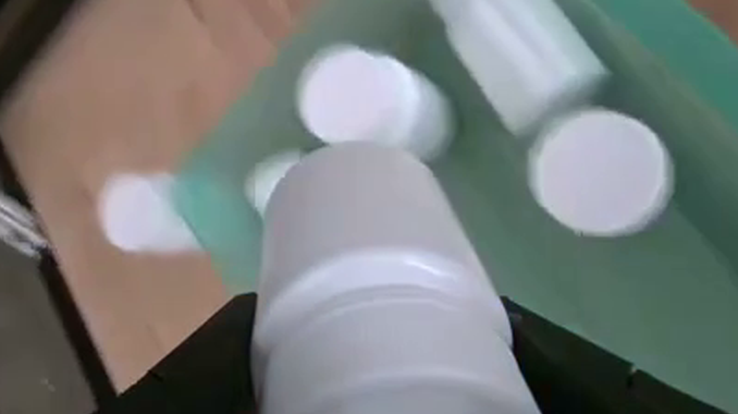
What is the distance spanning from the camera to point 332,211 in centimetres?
9.5

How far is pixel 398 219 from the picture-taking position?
0.091m

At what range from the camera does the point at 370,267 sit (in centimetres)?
8.0

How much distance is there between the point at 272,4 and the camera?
0.316 meters

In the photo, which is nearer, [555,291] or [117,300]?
[555,291]

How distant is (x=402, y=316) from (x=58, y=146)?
15.13 inches

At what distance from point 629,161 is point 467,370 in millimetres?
130

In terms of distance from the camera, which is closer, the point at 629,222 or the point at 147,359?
the point at 629,222

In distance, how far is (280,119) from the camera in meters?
0.273

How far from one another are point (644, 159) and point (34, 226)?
0.380 m

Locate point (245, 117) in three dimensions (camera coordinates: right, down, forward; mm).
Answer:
(-54, -39, 259)

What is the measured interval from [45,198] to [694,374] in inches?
15.18

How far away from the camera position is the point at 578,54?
0.723 ft

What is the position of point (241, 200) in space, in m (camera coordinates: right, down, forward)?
(-0.062, -0.003, 0.289)

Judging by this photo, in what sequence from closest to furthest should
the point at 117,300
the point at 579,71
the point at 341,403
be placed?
the point at 341,403
the point at 579,71
the point at 117,300

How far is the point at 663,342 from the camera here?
23.7 cm

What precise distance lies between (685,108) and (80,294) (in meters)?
0.353

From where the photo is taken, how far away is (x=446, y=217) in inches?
4.09

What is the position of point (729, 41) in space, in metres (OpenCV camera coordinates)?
(0.131, -0.060, 0.228)

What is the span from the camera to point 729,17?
0.229 metres

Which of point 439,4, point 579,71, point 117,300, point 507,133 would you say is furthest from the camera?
point 117,300

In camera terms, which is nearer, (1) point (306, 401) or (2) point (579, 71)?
(1) point (306, 401)

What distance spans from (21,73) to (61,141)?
0.211ft
